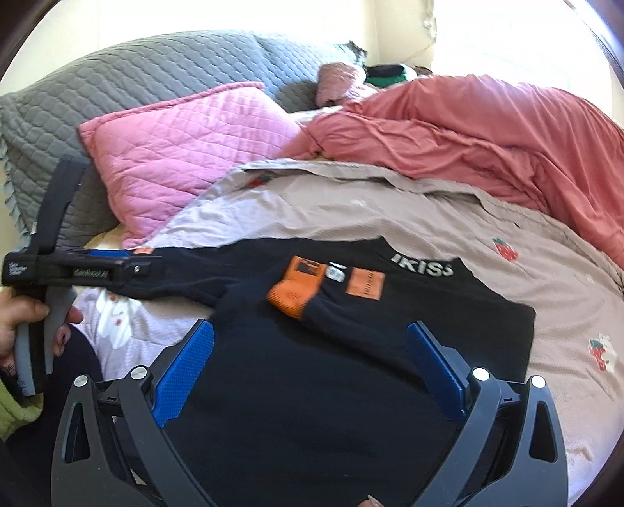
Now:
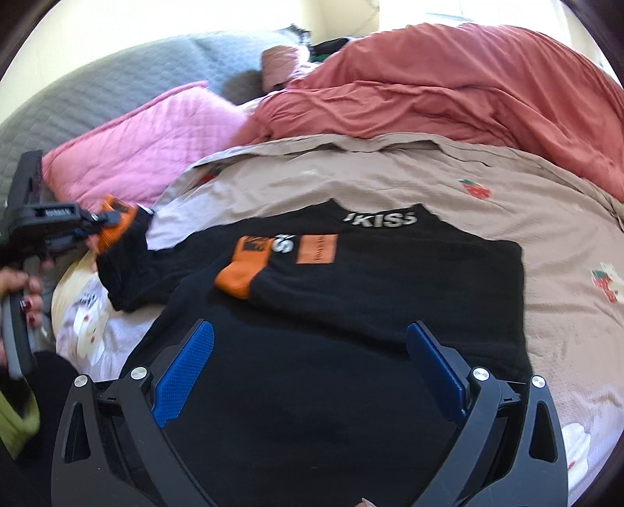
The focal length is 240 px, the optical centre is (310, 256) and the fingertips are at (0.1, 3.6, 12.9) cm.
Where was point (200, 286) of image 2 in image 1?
[249, 297]
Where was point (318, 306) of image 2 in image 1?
[364, 338]
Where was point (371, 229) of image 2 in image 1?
[414, 273]
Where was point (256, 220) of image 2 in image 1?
[307, 242]
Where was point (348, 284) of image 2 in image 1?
[390, 322]
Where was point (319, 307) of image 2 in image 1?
[366, 339]
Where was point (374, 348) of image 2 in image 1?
[404, 380]
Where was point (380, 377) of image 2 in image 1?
[406, 404]
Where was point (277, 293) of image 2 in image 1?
[327, 319]
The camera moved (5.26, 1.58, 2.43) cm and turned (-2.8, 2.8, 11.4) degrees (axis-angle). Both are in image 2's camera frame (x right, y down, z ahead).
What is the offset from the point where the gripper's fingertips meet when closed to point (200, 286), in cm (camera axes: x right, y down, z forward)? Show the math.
Match in image 1: (249, 297)
Lens distortion: too large to triangulate
Depth by eye: about 26.6 cm
Right of the camera: about -13.3 cm
Down from the camera: about 3.6 cm
From the fingertips = (right, down, depth) - fingertips = (-13.3, 3.6, 26.6) - (0.1, 3.6, 12.9) = (-13.4, 0.0, 13.7) cm
Between the fingers? no
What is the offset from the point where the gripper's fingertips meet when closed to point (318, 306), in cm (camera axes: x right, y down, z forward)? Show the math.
Match in image 1: (364, 338)
Lens distortion: too large to triangulate
Depth by eye: about 21.6 cm
Right of the camera = (x - centre x) * depth / focal length = (318 - 310) * 21.6 / 240 = 0.7 cm
Down from the camera = (y - centre y) * depth / focal length = (306 - 256) * 21.6 / 240 = 4.5 cm
From the fingertips = (right, down, depth) - fingertips = (0.7, 4.5, 21.6) - (0.1, 3.6, 12.9) = (0.6, 0.9, 8.7) cm
Between the fingers? no
